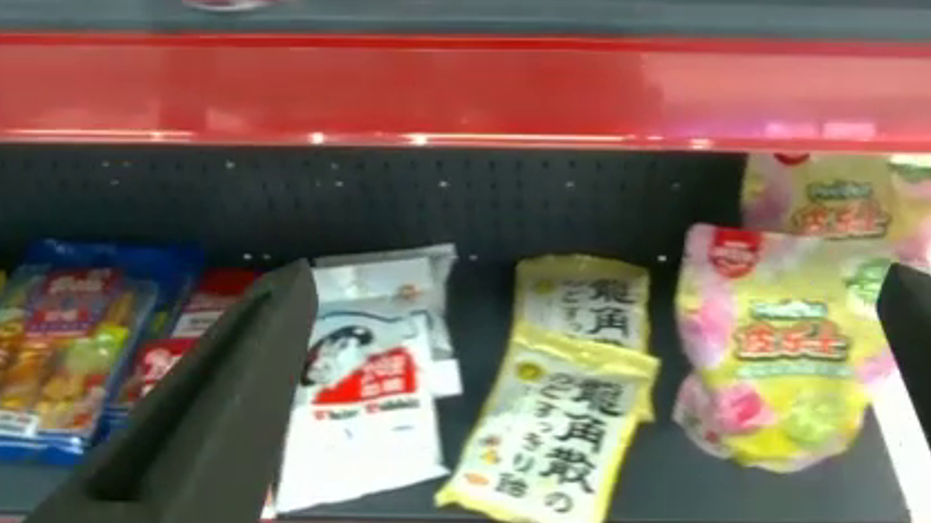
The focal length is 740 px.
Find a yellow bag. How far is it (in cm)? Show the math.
Pixel: (564, 414)
Opposite edges: (483, 408), (621, 456)
Span in pixels = sqrt((621 - 483)**2 + (456 - 408)**2) = 146 px
Physical span ~ 12.3 cm
Depth = focal length * physical span / span in pixels = 740 * 12.3 / 146 = 62.3 cm
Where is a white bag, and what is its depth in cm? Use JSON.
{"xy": [369, 378], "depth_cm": 63.3}
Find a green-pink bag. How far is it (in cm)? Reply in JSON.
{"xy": [797, 346], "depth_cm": 54.7}
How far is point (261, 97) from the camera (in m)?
0.280
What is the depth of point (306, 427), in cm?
61.9
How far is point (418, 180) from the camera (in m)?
0.703
